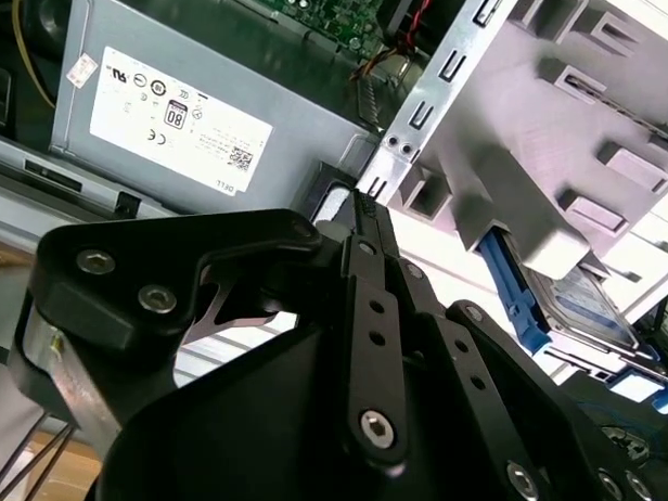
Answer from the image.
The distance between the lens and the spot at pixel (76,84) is 0.19 meters.
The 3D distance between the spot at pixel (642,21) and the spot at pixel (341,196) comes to 0.27 meters.
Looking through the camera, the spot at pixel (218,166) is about 0.21 meters away.
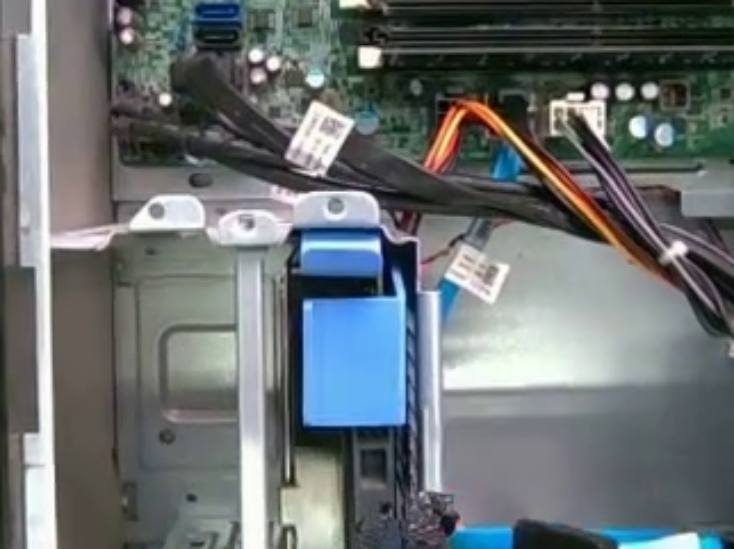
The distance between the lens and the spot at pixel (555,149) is 0.32 meters.
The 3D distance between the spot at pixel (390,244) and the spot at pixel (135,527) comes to 0.20 meters.
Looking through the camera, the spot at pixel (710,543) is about 0.17 meters away.
